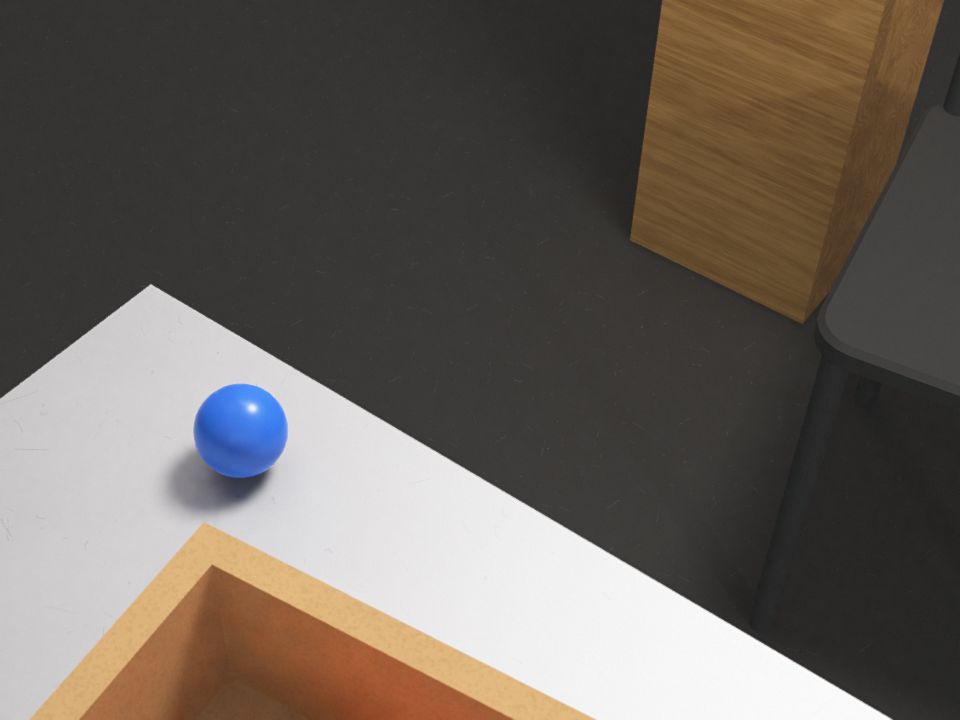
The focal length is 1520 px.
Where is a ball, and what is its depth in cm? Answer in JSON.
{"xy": [240, 430], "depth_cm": 62.4}
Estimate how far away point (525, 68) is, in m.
2.41
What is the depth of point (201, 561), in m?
0.53
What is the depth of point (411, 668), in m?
0.50
